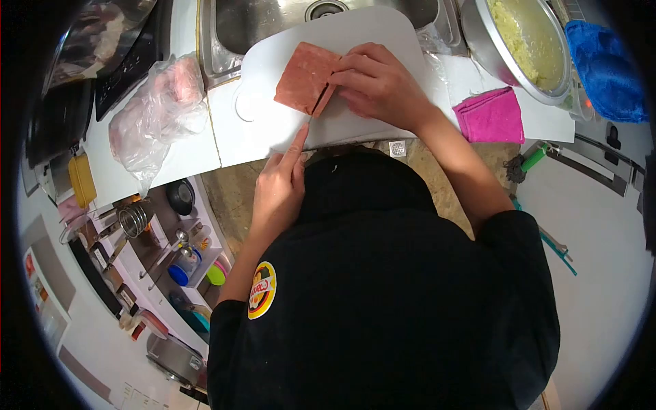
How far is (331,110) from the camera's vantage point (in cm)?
28.8

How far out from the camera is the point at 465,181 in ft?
0.796

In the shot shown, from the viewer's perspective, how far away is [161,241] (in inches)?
36.31

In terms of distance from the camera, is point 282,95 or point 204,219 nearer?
point 282,95

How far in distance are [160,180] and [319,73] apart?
0.412 meters

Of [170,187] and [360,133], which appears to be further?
[170,187]

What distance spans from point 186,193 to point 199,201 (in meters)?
0.117

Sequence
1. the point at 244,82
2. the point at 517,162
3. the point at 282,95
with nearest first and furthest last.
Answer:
the point at 282,95 → the point at 244,82 → the point at 517,162

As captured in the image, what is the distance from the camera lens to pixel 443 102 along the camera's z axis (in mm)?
283

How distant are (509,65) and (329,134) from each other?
0.941 ft

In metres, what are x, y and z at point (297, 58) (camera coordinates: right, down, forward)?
(-0.050, -0.180, 0.217)

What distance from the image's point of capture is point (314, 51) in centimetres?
21.6

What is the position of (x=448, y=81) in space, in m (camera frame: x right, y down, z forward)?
(0.181, -0.195, 0.265)

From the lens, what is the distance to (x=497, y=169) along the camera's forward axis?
1.214m

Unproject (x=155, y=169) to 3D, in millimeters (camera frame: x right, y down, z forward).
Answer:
(-374, -64, 308)

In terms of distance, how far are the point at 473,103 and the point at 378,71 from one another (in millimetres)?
208

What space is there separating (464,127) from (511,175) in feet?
4.627

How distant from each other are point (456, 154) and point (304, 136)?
20.2cm

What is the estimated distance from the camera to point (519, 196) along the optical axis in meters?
1.212

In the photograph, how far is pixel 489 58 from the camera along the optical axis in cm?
20.3

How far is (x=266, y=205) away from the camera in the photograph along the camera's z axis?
0.860 feet

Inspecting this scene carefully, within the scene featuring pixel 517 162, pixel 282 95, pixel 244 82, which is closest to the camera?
pixel 282 95
